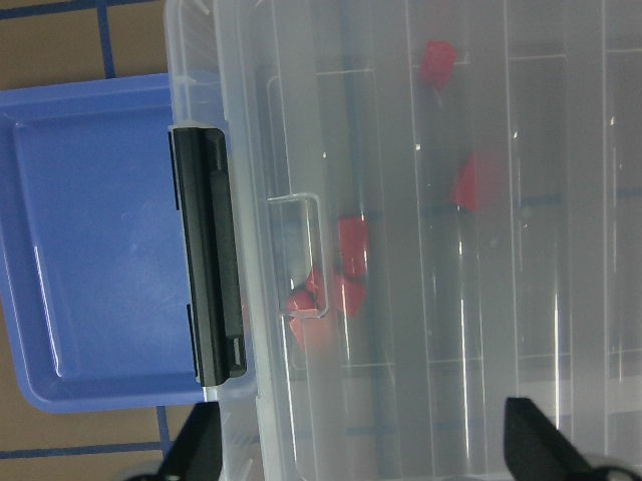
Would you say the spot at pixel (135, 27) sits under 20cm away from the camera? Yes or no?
no

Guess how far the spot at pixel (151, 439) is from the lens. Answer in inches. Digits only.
20.0

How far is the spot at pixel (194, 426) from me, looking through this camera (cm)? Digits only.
12.8

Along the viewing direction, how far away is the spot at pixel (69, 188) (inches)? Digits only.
18.6

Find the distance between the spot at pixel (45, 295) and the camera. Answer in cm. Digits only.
48.8

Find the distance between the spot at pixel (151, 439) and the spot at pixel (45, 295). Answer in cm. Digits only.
19.3

